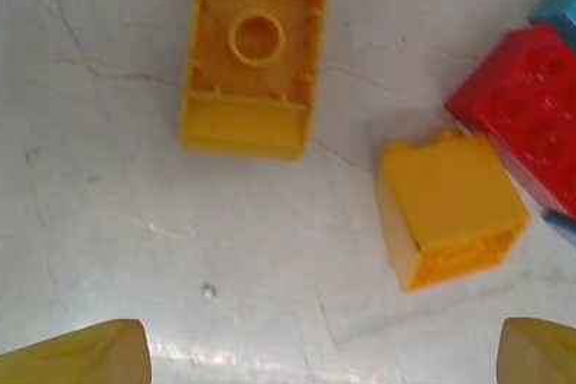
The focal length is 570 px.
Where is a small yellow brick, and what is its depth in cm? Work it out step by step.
Position in the image: (449, 210)
Endpoints: (382, 224), (513, 184)
Size in the image = sqrt((513 - 382)^2 + (224 - 184)^2) = 137 px
Actual size: about 3.8 cm
Distance = focal length * actual size / size in the image = 570 * 3.8 / 137 = 15.8 cm
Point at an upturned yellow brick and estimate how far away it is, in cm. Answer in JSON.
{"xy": [256, 33], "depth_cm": 14.0}
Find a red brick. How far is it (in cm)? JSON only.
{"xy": [546, 120], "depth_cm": 15.5}
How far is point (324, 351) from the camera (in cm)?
17.1
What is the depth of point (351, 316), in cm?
17.2
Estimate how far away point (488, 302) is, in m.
0.180
